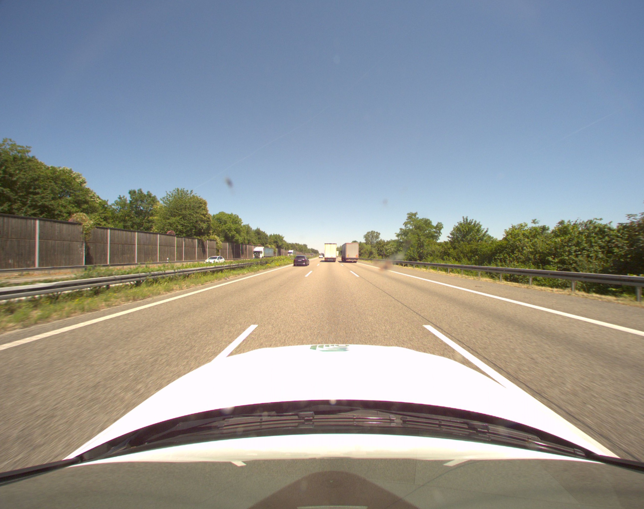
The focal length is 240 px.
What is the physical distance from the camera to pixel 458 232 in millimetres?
28858

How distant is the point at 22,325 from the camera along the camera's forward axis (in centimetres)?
547

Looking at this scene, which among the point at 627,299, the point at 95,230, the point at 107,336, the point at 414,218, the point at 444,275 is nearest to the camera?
the point at 107,336

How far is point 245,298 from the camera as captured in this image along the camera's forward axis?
28.6 ft

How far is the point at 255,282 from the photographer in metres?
13.8

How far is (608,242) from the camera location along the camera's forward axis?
12672mm

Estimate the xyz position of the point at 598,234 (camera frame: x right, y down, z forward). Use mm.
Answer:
(15130, -1028, 13393)

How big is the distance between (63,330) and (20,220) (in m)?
28.4

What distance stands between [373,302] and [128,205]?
7729 centimetres

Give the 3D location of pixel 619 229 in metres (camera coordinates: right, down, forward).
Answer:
(14.92, -1.19, 12.27)

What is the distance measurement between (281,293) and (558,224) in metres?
18.7

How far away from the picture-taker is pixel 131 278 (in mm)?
9888

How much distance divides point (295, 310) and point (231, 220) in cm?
7074

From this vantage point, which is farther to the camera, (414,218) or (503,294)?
(414,218)

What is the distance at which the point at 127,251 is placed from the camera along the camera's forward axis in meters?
34.2

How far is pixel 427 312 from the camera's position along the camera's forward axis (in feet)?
20.6

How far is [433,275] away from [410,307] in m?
11.7

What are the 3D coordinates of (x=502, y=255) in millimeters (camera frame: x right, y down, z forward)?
(13500, 218, 18485)

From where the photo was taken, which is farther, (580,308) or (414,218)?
(414,218)

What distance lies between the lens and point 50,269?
22.6 m

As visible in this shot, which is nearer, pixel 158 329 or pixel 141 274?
pixel 158 329

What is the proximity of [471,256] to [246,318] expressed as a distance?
24.0 meters

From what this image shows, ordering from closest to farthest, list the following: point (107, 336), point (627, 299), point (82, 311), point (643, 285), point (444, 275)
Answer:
1. point (107, 336)
2. point (82, 311)
3. point (643, 285)
4. point (627, 299)
5. point (444, 275)
